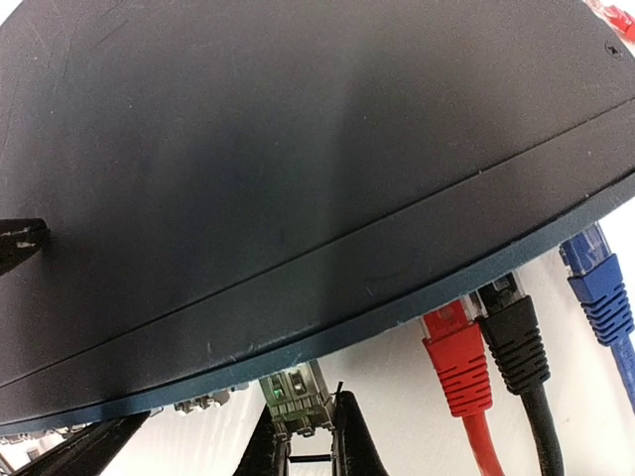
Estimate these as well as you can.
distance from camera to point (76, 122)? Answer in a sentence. The picture puts point (76, 122) at a depth of 94 millimetres.
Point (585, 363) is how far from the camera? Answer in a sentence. From where the picture was taken, point (585, 363) is about 85 millimetres away.
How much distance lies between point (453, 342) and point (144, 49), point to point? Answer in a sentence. The actual distance between point (453, 342) and point (144, 49) is close to 124 millimetres.
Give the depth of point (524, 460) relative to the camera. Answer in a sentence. The picture puts point (524, 460) at a depth of 84 millimetres.
